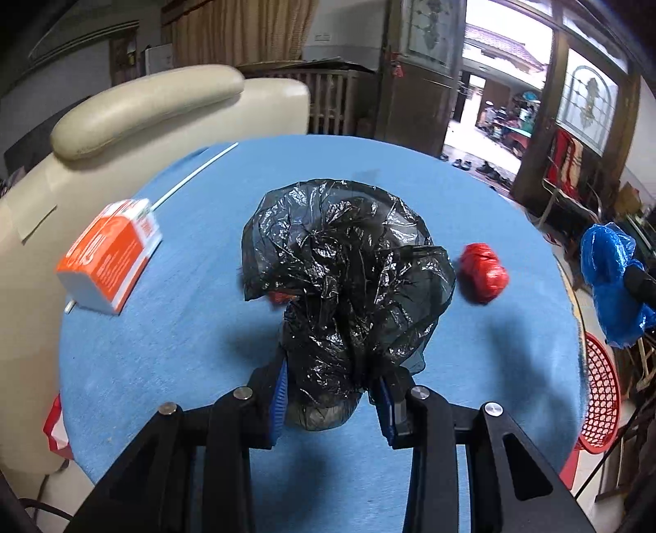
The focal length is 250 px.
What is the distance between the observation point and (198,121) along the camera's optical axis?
1.647 ft

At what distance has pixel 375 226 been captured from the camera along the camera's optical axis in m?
0.10

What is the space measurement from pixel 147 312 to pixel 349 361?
0.23 metres

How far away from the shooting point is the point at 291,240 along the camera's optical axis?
0.330ft

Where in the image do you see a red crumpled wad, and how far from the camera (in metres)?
(484, 273), 0.236 metres

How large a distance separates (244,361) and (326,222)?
0.491ft

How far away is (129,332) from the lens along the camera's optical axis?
20.0 cm

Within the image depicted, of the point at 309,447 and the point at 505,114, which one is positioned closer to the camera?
the point at 309,447

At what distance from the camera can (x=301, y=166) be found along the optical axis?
1.546 feet

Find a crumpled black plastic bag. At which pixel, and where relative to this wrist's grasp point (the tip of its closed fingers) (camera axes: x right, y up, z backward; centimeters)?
[345, 267], offset (0.7, 4.0, 3.2)

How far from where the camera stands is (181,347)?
0.20m

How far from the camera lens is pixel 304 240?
100mm

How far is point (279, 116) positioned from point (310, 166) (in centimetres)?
45.9

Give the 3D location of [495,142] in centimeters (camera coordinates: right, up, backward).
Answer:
(339.5, 276.5, -364.1)

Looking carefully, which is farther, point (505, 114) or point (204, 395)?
point (505, 114)

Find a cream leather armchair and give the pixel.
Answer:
[123,111]

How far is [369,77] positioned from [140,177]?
6.270 feet

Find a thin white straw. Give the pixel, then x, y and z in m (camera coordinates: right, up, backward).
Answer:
(192, 175), at (-0.278, 0.217, -0.438)

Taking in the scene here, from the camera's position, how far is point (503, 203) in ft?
1.50

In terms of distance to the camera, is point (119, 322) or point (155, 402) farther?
point (119, 322)

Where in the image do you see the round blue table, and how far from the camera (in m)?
[164, 369], 0.181 m

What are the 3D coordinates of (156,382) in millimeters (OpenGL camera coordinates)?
(-149, -90, -171)
